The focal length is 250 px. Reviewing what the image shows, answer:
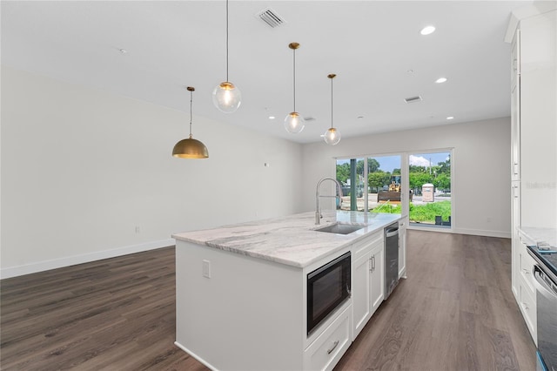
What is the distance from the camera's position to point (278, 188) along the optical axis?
8.03 metres

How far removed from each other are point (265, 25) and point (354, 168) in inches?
246

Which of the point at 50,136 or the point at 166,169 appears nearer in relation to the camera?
the point at 50,136

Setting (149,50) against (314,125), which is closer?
(149,50)

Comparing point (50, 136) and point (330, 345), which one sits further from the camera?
point (50, 136)

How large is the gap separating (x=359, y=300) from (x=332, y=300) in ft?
1.71

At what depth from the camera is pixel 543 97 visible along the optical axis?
2.17m

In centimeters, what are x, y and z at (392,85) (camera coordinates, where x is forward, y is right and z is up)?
(387, 181, 157)

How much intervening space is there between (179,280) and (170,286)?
137cm

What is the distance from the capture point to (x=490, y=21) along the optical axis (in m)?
2.37

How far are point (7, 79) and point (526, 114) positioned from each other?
6065 mm

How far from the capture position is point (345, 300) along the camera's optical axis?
68.6 inches

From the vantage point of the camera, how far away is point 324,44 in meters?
2.73

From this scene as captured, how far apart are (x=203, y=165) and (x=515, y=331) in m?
5.49

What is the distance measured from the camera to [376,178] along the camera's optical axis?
7535 millimetres

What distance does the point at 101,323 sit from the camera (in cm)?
224

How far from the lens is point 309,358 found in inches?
52.4

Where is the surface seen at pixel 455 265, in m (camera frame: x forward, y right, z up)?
(3.84, 2.78, -1.25)

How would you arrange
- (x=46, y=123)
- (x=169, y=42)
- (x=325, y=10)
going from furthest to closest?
(x=46, y=123) → (x=169, y=42) → (x=325, y=10)

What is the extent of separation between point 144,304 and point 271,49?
10.3 ft

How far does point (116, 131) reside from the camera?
14.2ft

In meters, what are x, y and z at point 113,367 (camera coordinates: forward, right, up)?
(1.70, -1.15, -1.27)

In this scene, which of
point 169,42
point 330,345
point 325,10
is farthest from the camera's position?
point 169,42
